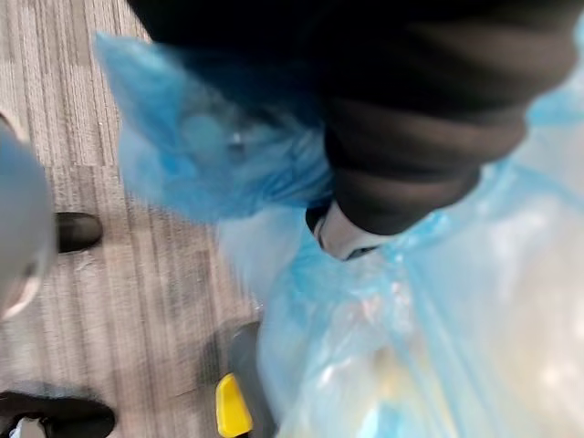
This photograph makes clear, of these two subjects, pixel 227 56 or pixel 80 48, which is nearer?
pixel 227 56

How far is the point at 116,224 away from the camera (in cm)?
52.3

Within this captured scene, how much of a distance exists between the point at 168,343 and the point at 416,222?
61.5 centimetres

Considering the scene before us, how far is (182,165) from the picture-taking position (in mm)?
109

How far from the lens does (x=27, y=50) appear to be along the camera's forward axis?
18.70 inches

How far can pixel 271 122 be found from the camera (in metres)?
0.083

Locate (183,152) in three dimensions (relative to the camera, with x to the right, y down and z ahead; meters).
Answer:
(-0.044, -0.028, 0.104)

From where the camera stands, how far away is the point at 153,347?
54.7cm

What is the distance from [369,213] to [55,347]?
64.9 centimetres

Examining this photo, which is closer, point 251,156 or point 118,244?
point 251,156

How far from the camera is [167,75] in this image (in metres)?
0.073

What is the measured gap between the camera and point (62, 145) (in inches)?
19.39

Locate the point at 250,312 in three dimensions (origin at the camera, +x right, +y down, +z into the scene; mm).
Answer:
(-114, 196, 631)

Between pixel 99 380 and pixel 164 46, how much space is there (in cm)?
65.2

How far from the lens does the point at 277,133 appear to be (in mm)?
86

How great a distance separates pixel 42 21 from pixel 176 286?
21.48 inches

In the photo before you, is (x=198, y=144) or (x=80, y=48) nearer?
(x=198, y=144)

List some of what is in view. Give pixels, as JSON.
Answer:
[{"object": "bag", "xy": [410, 347]}]
